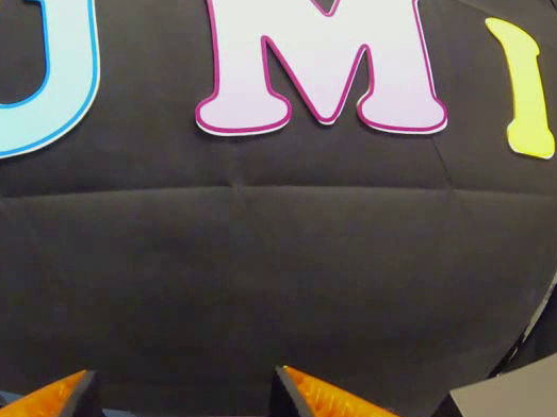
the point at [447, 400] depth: 14 cm
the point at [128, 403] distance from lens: 49 cm
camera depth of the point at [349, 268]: 49 cm
